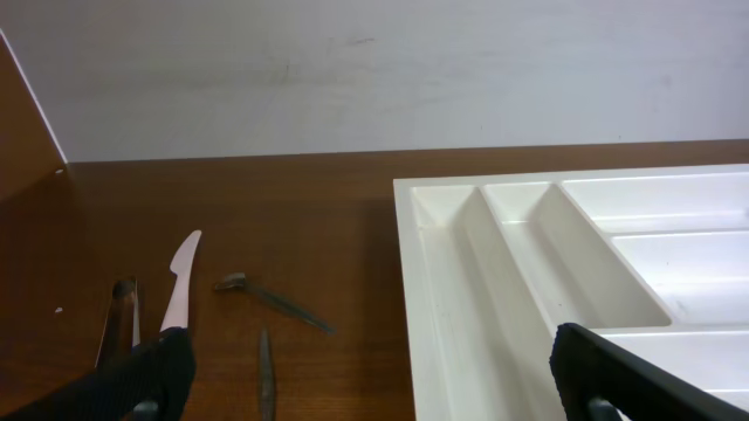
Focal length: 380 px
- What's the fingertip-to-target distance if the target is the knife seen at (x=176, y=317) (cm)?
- Approx. 29.5 cm.
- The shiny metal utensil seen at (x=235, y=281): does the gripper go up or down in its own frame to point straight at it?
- Down.
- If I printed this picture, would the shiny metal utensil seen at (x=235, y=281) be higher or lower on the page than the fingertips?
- Higher.
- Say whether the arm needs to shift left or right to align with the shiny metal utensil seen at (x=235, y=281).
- Left.
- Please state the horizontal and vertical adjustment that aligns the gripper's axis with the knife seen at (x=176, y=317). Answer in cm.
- Left by 17.3 cm / down by 15.4 cm.
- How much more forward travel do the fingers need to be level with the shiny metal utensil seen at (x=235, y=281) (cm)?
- Approx. 22.5 cm.
